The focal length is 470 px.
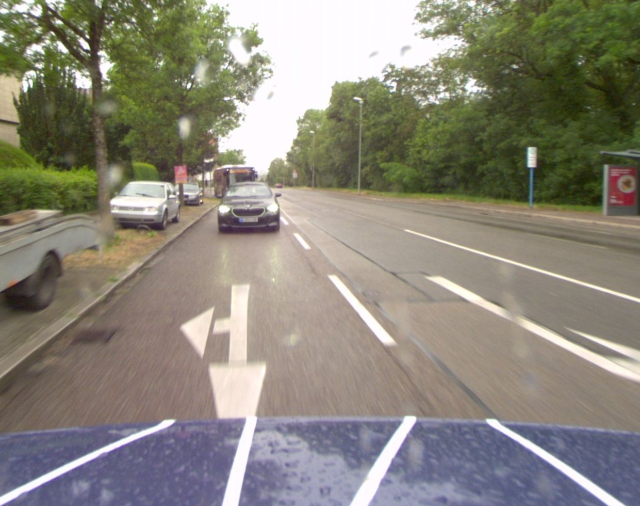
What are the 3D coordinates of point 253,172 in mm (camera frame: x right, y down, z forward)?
(-5633, -6742, 38236)

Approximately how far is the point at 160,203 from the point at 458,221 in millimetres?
9770

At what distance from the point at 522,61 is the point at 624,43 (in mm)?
14056

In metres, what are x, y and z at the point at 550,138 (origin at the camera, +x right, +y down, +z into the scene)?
(13.42, -6.97, 29.45)

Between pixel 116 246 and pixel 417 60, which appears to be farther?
pixel 417 60

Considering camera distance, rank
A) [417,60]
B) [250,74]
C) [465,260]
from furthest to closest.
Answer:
[417,60], [250,74], [465,260]

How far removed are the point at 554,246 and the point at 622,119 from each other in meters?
26.5

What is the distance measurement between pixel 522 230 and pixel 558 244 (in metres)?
2.65

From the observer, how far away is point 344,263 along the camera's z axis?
862cm

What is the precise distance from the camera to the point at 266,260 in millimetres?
8948

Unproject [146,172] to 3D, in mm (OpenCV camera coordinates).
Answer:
(-11169, -5048, 28356)

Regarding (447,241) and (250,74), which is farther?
(250,74)

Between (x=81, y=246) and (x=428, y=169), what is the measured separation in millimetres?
39068

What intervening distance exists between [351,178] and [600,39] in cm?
4437

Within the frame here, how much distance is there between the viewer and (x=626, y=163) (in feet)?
75.2

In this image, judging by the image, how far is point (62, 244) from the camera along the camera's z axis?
215 inches

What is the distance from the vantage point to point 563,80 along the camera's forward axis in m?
32.4

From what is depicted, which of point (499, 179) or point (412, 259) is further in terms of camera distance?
point (499, 179)

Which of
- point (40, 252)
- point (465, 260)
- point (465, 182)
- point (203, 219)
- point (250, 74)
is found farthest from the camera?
point (465, 182)

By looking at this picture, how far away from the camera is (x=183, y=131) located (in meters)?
19.7

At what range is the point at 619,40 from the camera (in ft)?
74.4

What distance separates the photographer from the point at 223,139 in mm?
34498

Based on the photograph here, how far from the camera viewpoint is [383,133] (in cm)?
5239
